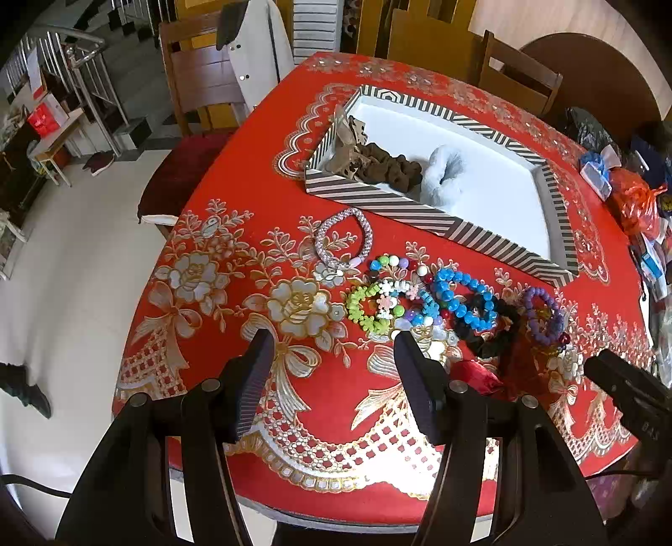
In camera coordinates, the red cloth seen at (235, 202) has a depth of 24.8 cm.
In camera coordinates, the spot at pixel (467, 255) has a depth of 23.9 cm.
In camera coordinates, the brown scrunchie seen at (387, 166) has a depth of 25.4 cm.
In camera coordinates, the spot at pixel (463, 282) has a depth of 21.9 cm.
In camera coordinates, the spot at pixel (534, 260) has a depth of 20.9 cm.
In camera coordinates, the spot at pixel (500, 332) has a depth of 20.4 cm.
